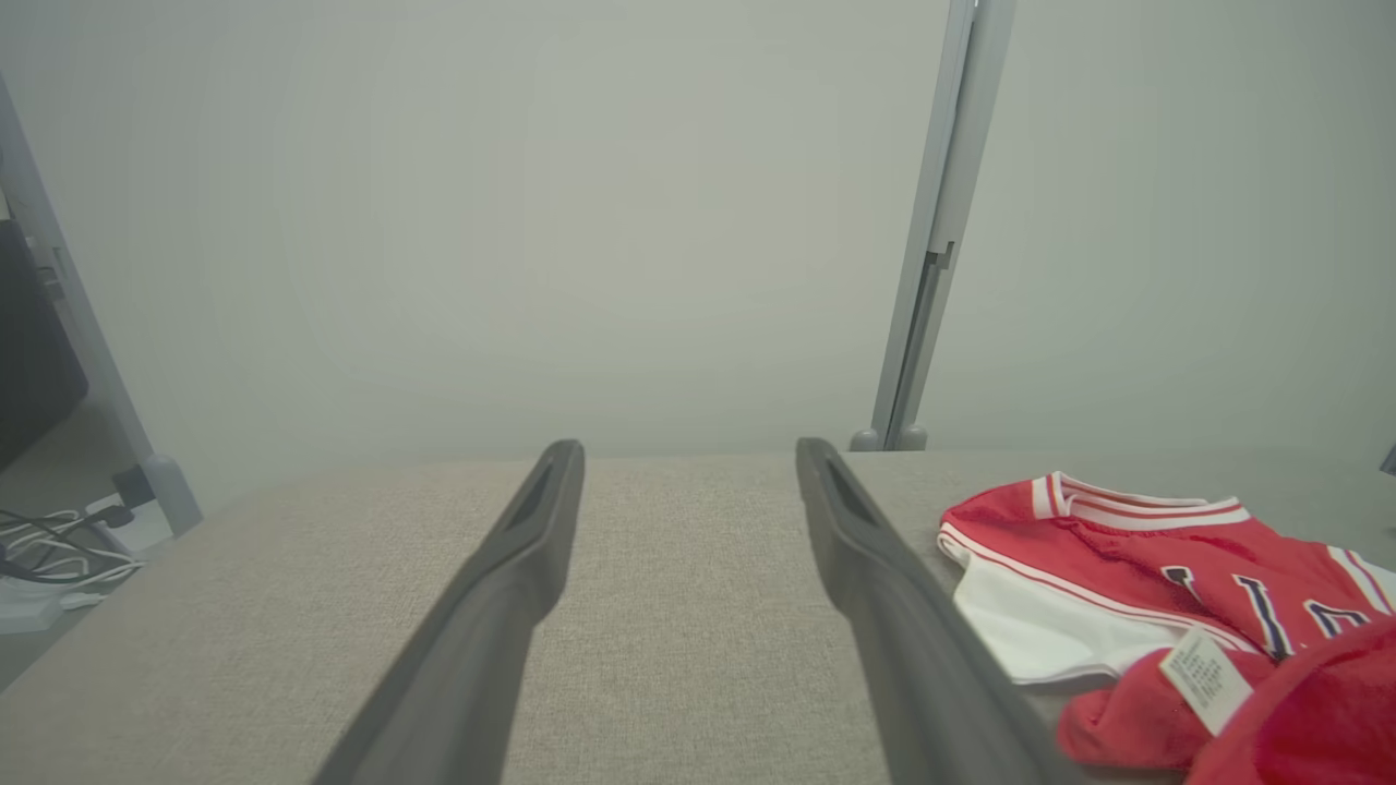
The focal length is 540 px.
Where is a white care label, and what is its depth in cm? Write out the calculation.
Location: (1214, 688)
Opposite edges: (1178, 645), (1233, 712)
Span in pixels = √((1233 − 1178)² + (712 − 645)²) = 87 px
True span ≈ 3.0 cm
Depth = focal length × true span / span in pixels = 540 × 3.0 / 87 = 18.6 cm
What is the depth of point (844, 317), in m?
0.69
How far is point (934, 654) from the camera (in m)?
0.06
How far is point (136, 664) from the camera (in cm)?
25.6
